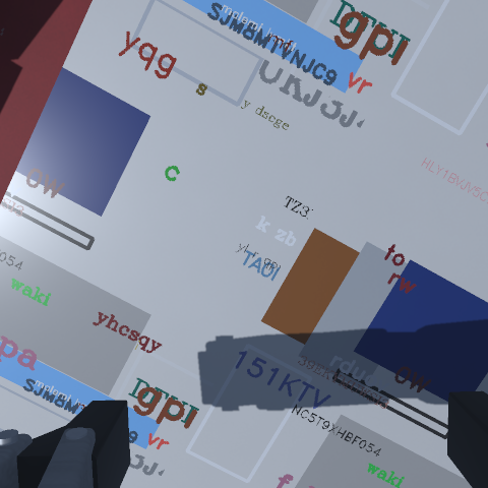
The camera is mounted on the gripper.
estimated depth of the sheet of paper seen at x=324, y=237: 15.6 cm.
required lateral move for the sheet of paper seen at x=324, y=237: Right.
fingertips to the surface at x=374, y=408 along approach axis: 3.1 cm.
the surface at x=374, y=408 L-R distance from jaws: 3.1 cm to the right.
